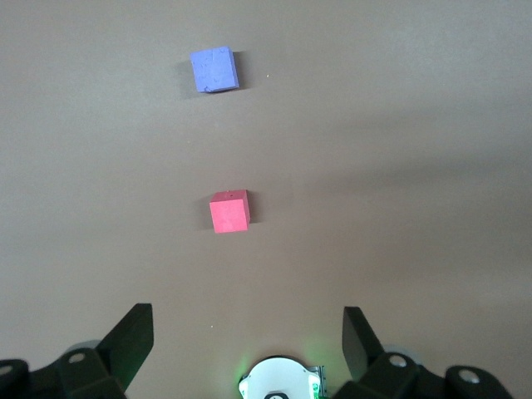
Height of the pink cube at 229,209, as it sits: 59 mm.
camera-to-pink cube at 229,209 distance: 566 mm.
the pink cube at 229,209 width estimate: 64 mm.
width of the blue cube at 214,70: 63 mm.
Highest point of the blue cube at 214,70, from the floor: 58 mm.
